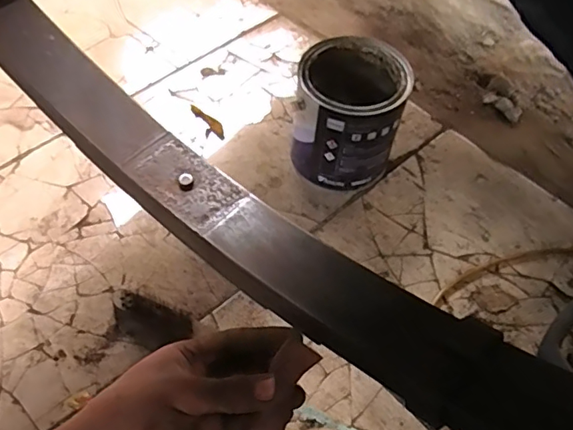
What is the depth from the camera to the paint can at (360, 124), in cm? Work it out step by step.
Edges: (350, 36), (350, 192)
Real span across the view ≈ 22.6 cm
Apparent span = 192 − 36 = 156 px
Focal length ≈ 510 px
Distance from the camera = focal length × real span / apparent span = 510 × 22.6 / 156 = 73.9 cm
